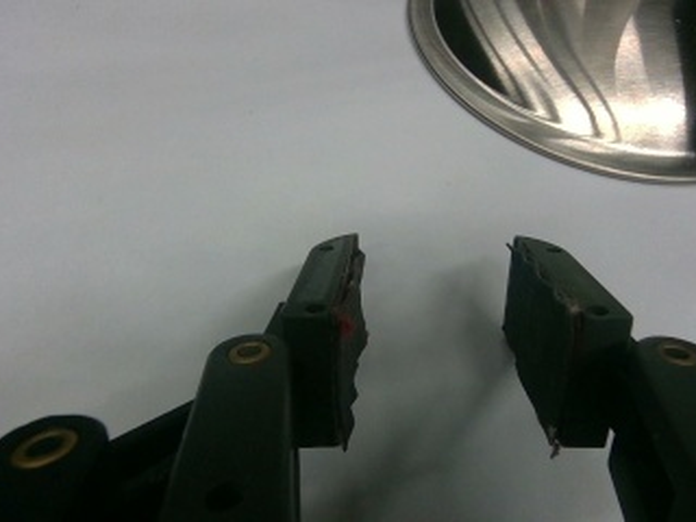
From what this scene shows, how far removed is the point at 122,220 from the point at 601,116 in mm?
140

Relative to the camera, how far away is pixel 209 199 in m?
0.129

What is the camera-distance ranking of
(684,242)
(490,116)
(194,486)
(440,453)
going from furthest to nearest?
(490,116)
(684,242)
(440,453)
(194,486)

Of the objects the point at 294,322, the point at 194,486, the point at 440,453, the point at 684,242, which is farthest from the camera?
the point at 684,242

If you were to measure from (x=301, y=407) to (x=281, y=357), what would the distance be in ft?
0.036

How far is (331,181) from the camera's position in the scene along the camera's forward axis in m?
0.132

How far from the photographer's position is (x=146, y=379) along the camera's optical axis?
0.106m

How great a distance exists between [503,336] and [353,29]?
0.119 meters

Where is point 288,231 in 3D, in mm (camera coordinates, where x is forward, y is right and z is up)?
(124, -15, 8)

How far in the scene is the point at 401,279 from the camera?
116mm

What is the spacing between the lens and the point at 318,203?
128 mm

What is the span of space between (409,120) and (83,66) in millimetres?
104

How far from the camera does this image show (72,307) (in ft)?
0.375

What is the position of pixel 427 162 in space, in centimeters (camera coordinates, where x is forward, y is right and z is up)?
(13.5, 2.3, 2.9)

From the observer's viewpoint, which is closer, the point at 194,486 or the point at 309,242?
the point at 194,486

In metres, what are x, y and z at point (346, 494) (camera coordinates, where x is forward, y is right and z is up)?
(0.093, 0.000, -0.046)

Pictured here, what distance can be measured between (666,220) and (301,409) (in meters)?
0.115

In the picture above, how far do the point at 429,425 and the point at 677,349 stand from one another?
5.2 centimetres

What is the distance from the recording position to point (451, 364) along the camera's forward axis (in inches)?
4.15

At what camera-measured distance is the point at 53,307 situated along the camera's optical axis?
0.375 feet

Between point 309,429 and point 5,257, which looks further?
point 5,257

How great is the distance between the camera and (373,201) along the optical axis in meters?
0.129
